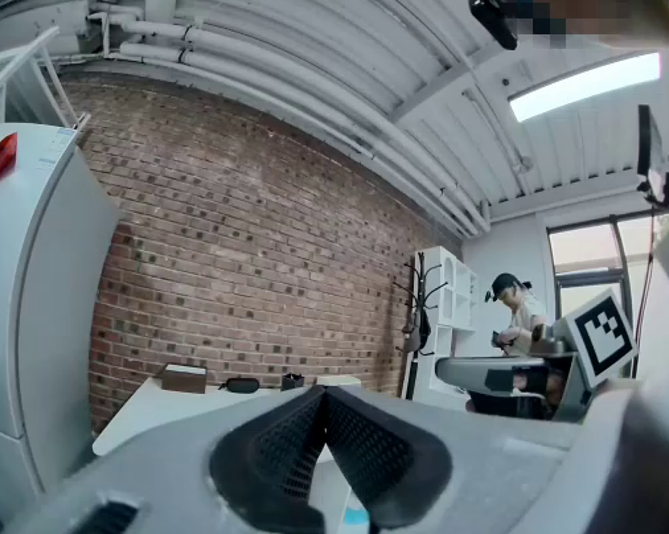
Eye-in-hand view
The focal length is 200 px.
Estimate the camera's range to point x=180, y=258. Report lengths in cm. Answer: Point x=180, y=258 sits about 83.3 centimeters away.
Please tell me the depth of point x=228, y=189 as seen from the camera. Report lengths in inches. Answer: About 40.2 inches from the camera.
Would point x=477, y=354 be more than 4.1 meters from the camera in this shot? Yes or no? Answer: no
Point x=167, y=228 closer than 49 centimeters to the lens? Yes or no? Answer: no
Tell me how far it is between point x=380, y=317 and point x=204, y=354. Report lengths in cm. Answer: Just about 123.5 centimeters.
